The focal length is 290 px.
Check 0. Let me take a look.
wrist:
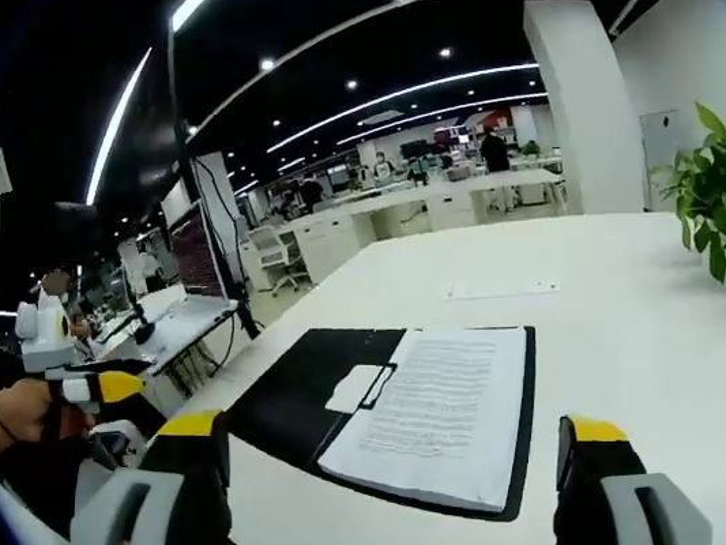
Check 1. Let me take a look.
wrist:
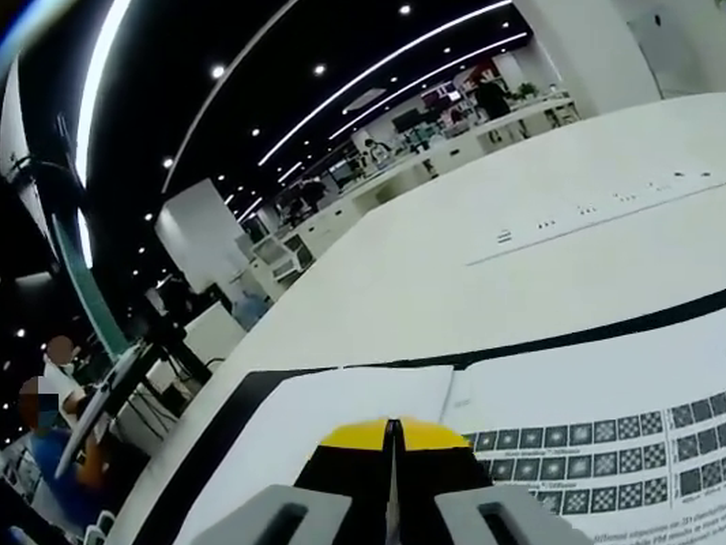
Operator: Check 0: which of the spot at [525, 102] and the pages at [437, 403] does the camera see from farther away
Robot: the spot at [525, 102]
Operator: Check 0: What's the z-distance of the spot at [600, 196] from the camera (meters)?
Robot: 1.90 metres
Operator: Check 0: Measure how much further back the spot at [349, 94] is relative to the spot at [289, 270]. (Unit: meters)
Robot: 0.86 metres
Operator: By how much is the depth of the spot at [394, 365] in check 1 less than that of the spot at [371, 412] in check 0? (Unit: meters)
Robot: 0.16 metres
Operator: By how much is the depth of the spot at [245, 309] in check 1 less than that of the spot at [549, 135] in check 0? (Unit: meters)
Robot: 1.44 metres
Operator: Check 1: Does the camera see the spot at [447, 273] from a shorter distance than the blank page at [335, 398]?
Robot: no
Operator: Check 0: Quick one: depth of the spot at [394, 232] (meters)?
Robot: 3.71 metres
